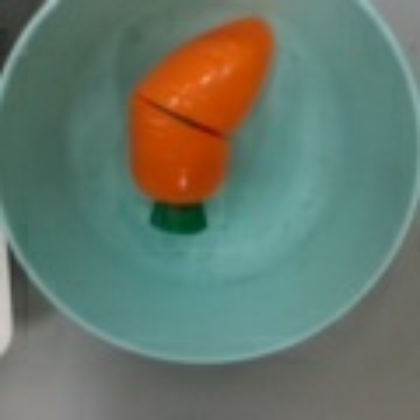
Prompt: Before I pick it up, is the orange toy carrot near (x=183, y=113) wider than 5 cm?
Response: No

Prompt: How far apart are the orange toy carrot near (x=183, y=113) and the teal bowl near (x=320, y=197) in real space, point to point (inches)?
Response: 2.6 in

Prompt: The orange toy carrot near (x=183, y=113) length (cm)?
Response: 5.8 cm

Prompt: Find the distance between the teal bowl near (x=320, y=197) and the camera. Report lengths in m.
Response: 0.201 m

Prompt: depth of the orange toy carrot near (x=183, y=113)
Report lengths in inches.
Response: 6.5 in

